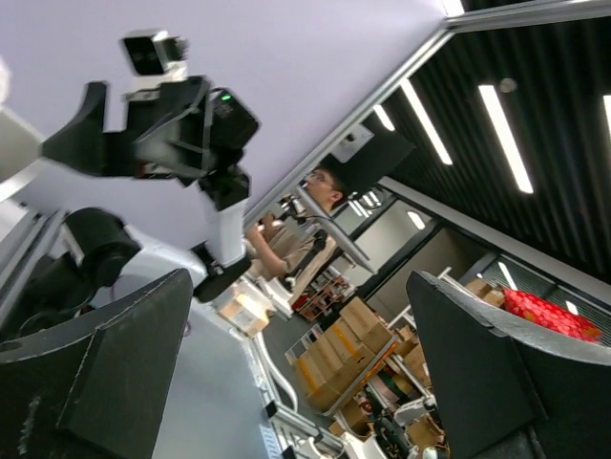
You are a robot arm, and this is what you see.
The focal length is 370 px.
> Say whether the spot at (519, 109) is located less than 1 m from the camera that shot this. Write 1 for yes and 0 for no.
0
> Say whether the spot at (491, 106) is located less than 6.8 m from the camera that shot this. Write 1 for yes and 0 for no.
1
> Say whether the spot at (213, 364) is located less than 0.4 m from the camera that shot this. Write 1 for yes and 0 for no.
0
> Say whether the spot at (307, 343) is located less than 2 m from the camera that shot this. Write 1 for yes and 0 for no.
0
